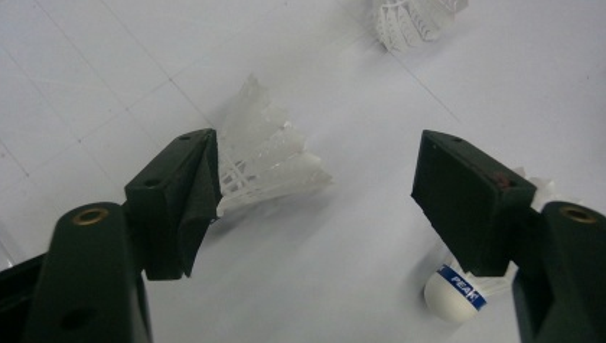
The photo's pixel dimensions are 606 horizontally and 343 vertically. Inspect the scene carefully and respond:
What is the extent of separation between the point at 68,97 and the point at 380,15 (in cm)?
19.8

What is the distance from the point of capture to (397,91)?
7.91 inches

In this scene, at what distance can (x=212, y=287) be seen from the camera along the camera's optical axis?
16.2 cm

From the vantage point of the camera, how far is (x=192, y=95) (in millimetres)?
186

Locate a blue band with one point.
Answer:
[463,286]

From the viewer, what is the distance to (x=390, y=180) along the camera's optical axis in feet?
0.611

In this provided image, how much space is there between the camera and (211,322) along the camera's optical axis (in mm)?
159

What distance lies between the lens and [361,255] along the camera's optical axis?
6.86 inches

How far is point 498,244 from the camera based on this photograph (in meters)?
0.078

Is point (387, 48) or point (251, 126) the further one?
point (387, 48)

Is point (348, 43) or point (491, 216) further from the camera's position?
point (348, 43)

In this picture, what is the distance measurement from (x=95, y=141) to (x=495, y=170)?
19.0cm

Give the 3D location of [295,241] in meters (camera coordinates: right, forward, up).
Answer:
(-0.004, 0.172, -0.038)

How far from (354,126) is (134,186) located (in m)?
0.143

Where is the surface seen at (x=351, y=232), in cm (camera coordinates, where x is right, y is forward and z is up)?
(2.7, 17.7, -3.5)

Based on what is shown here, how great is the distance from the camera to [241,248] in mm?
169

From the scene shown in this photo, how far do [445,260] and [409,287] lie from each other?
0.027 meters

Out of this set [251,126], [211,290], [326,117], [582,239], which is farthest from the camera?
[326,117]
